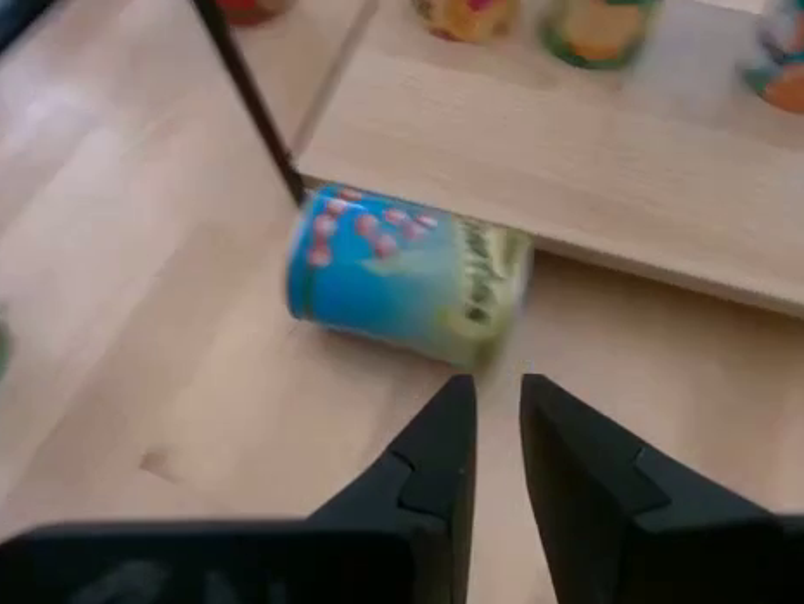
[request] Euclidean distance, fingertips → the fallen can?
[reply] 5.3 in
